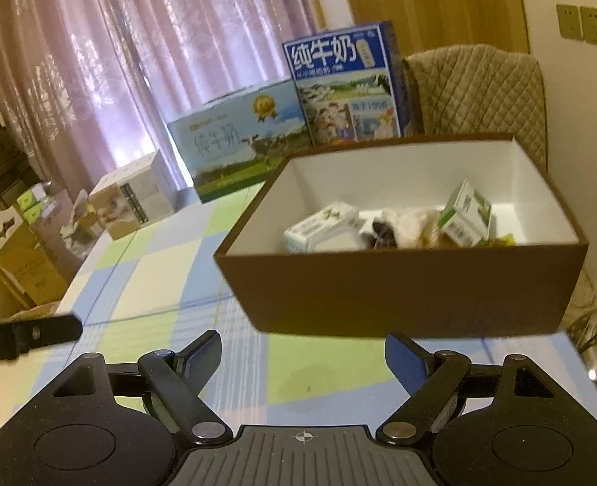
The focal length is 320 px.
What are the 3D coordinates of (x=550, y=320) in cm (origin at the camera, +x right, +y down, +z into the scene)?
(24.1, 7.1, 23.7)

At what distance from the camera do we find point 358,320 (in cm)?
31.0

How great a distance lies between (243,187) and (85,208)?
0.92 meters

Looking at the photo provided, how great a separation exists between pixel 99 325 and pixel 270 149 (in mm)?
488

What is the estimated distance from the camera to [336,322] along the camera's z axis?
0.32 meters

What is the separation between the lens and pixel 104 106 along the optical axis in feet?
4.62

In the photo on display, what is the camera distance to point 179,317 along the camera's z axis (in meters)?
0.44

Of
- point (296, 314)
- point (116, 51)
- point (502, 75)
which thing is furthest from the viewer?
point (116, 51)

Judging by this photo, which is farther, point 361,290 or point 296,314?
point 296,314

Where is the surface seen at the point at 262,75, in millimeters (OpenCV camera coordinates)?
(-173, -809, 1425)

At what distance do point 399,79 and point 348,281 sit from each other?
1.674 feet

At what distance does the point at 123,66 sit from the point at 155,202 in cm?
113.5

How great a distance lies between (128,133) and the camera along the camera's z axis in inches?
59.78

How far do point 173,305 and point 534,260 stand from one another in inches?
18.14

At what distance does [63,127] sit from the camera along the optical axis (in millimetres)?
1428

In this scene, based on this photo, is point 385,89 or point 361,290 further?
point 385,89

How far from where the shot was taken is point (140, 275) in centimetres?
56.0

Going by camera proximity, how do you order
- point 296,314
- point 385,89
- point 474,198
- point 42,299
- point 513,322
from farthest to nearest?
point 42,299 > point 385,89 > point 474,198 > point 296,314 > point 513,322

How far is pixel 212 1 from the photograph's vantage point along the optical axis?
1.20m

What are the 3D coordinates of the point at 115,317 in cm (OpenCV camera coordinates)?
(-31.0, 12.3, 48.1)

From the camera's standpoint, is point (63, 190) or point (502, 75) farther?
point (63, 190)

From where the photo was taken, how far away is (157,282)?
20.73 inches

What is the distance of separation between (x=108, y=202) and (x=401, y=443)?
77.8cm
